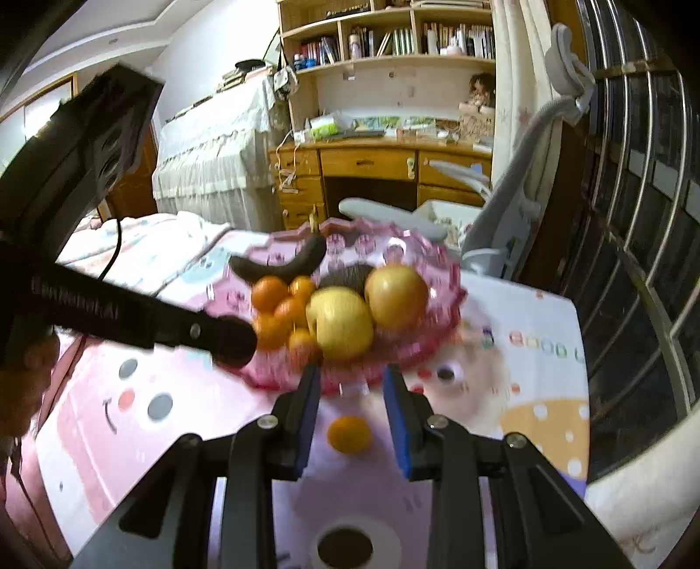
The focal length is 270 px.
Q1. Can you estimate how far the wooden desk at (372, 161) is from point (187, 145)?
A1. 156.1cm

Q2. Measure point (407, 86) to point (391, 199), straight line.
A2. 75.9cm

Q3. The wooden desk at (372, 161) — depth?
A3. 109.8cm

Q4. the camera and point (398, 385) less than 25cm apart? (Y/N)
A4. Y

